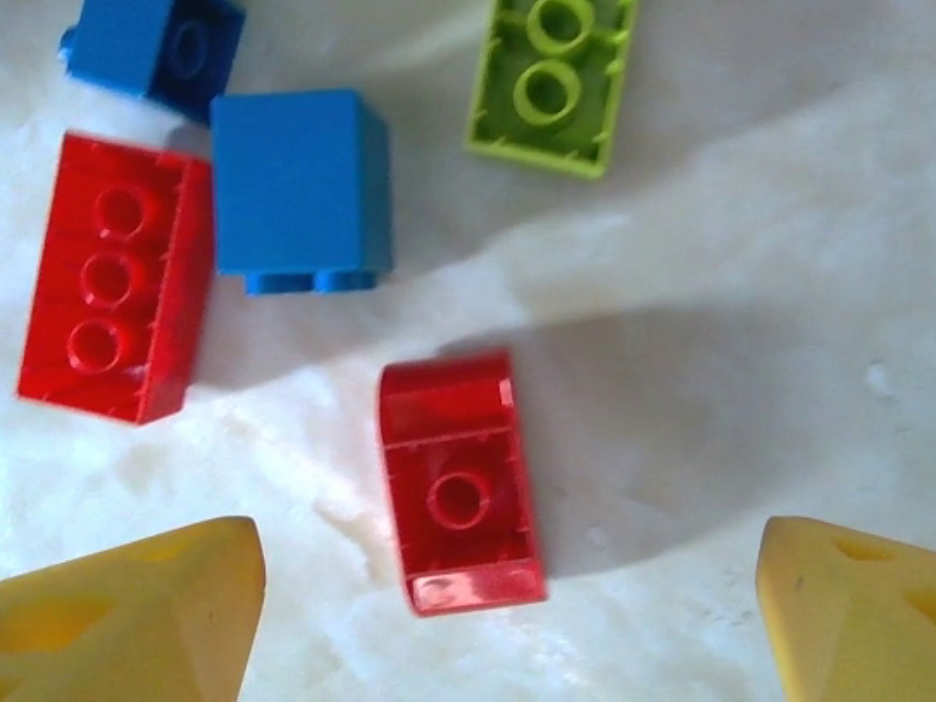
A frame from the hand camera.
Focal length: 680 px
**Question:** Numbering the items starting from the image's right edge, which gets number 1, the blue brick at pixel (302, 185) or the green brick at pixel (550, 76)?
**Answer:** the green brick

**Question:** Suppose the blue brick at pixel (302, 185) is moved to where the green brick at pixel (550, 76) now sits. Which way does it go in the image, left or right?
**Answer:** right

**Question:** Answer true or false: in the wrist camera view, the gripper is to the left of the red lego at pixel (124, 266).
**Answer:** false

